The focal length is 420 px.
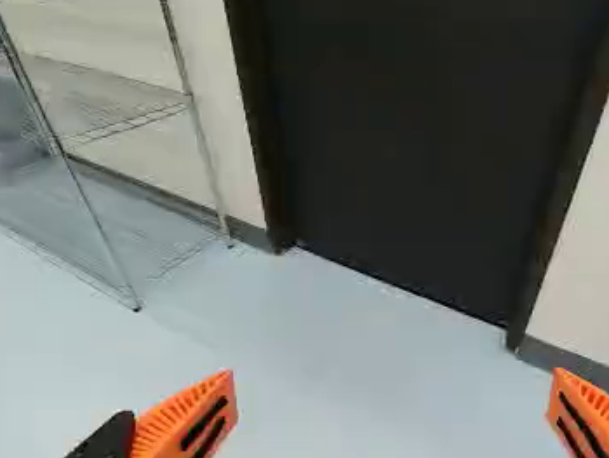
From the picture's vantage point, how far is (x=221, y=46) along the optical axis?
1217mm

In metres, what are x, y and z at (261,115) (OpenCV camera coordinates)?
(-0.110, -0.312, 1.278)

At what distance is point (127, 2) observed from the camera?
1.362 metres

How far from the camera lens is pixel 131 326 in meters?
1.325

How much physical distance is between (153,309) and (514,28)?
1223 mm

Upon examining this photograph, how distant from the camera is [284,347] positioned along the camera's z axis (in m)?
1.182

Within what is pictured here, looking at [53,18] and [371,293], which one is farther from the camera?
[53,18]

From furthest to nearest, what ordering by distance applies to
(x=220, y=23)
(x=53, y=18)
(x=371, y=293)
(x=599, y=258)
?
(x=53, y=18) → (x=371, y=293) → (x=220, y=23) → (x=599, y=258)

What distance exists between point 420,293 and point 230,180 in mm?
731

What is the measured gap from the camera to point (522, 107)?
848 mm

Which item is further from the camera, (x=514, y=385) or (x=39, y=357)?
(x=39, y=357)

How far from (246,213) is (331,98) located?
543 millimetres

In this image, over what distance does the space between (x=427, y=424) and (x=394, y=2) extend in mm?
955

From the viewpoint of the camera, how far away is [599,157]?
2.471 ft

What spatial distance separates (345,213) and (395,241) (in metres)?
0.187

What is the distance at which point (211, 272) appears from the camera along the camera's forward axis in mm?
1504

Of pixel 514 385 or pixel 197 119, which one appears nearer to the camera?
pixel 514 385

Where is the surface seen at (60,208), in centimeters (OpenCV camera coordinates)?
(-99.5, -6.9, 197.6)

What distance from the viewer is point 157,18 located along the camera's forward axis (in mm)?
1318

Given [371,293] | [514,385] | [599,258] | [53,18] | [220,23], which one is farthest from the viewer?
[53,18]

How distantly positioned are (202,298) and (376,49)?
89.1 centimetres

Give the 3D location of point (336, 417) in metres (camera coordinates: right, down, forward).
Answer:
(0.075, 0.461, 0.973)

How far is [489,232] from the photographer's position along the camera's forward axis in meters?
1.023
